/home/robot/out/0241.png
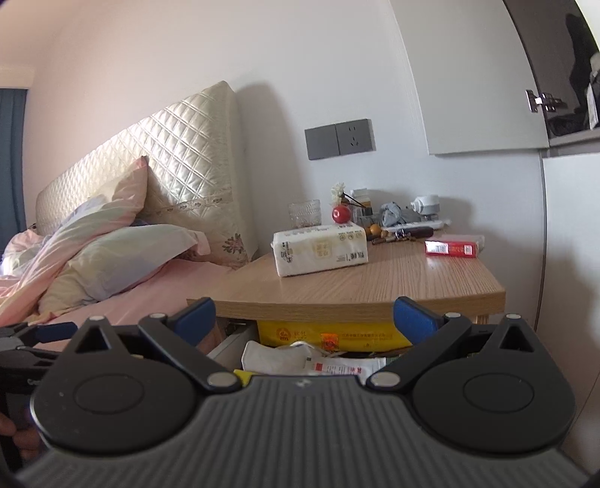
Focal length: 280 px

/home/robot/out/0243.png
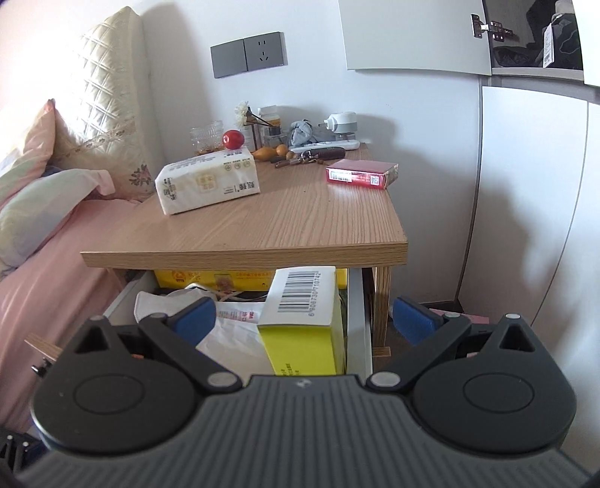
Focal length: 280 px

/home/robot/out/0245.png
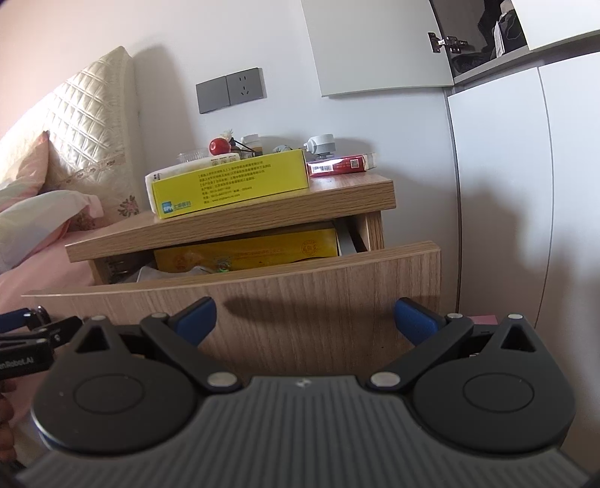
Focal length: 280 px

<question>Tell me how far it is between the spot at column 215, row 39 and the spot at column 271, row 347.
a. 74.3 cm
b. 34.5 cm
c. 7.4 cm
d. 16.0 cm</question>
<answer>a. 74.3 cm</answer>
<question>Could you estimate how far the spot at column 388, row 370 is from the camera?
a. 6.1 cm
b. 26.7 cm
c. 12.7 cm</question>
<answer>a. 6.1 cm</answer>
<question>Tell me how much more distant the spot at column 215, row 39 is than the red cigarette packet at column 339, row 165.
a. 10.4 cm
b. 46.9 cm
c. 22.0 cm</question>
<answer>c. 22.0 cm</answer>
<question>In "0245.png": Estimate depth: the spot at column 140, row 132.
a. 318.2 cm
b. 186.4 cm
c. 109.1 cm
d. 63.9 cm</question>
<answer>d. 63.9 cm</answer>
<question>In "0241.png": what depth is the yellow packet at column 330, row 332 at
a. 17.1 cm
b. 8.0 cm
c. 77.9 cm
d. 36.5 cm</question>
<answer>d. 36.5 cm</answer>
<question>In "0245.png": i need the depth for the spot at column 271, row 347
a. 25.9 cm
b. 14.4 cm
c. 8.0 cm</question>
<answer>b. 14.4 cm</answer>
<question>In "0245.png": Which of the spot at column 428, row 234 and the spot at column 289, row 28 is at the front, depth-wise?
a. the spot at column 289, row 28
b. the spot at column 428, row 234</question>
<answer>a. the spot at column 289, row 28</answer>
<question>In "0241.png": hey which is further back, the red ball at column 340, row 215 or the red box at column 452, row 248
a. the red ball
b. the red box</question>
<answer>a. the red ball</answer>
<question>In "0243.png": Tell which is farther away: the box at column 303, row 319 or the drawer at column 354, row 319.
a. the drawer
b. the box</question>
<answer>a. the drawer</answer>
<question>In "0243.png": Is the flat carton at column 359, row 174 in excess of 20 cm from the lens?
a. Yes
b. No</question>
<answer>a. Yes</answer>
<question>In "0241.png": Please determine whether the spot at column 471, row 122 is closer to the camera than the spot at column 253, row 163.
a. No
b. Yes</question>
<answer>b. Yes</answer>
